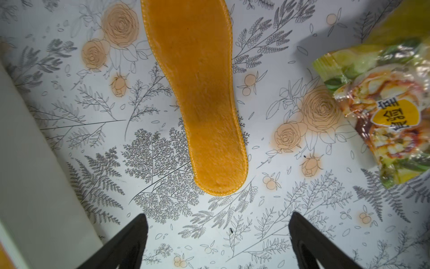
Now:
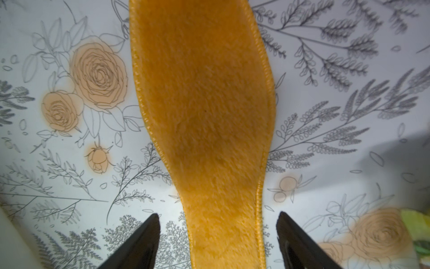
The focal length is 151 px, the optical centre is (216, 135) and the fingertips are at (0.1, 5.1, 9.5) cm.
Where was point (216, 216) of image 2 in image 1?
[202, 102]
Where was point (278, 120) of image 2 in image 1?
[236, 35]
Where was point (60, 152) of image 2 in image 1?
[92, 85]
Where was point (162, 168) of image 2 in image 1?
[163, 84]
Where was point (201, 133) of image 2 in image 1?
[187, 44]
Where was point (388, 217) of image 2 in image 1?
[322, 93]
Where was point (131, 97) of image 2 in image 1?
[141, 36]
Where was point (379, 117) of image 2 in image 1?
[296, 22]
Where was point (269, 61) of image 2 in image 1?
out of view
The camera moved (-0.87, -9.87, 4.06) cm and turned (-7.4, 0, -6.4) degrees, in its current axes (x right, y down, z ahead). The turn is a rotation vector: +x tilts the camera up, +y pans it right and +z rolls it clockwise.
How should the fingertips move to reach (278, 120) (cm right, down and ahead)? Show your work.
Match in image 1: (236, 35)
Lens distortion: small, but non-square pixels can throw off triangulation
Depth by eye ~ 9.4 cm
Right of the camera = (x - centre x) * depth / focal length = (278 - 216) * 9.4 / 151 = 3.9 cm
Down from the camera = (y - centre y) * depth / focal length = (120 - 135) * 9.4 / 151 = -0.9 cm
Offset = (right, down, depth) - fingertips = (3.9, -0.9, 9.4) - (0.1, 5.1, 9.5) = (3.8, -6.0, -0.1) cm
Would closing now pinch that exact spot? no
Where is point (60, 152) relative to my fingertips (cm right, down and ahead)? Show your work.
Match in image 1: (92, 85)
Lens distortion: small
Without the rotation = (92, 85) rotated by (7.4, 0, 6.4) degrees = (92, 48)
Shift in y = 48 - 152 = -104 px
Pixels from centre = 48 - 135 = -87 px
Depth = (focal length * move down - pixels from centre * move ahead) / shift = (151 * (-9.87) - (-87) * 4.06) / (-104) = (-1490.37 - (-353.22)) / (-104) = -1137.15 / (-104) = 10.9 cm
Right of the camera = (x - centre x) * depth / focal length = (60 - 216) * 10.9 / 151 = -11.3 cm
Down from the camera = (y - centre y) * depth / focal length = (152 - 135) * 10.9 / 151 = 1.2 cm
Offset = (right, down, depth) - fingertips = (-11.3, 1.2, 10.9) - (0.1, 5.1, 9.5) = (-11.4, -3.9, 1.4) cm
Would closing now pinch that exact spot? no
